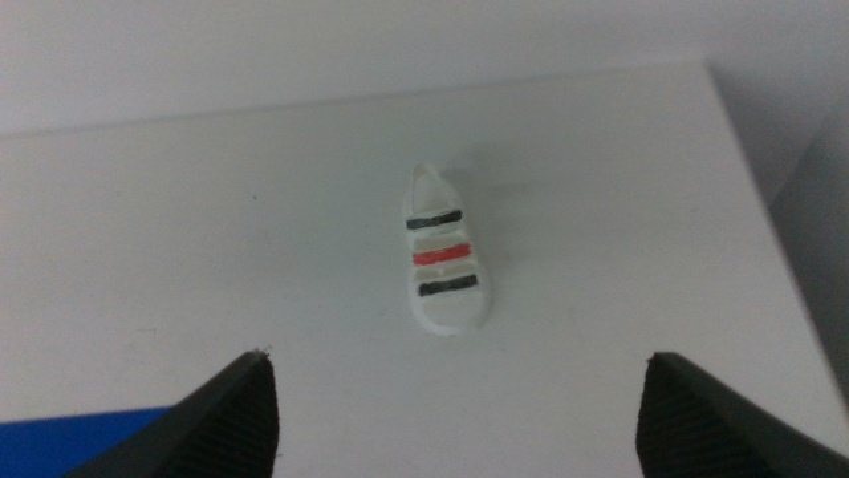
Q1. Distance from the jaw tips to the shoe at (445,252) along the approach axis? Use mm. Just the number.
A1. 302

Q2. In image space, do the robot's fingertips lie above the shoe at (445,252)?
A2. no

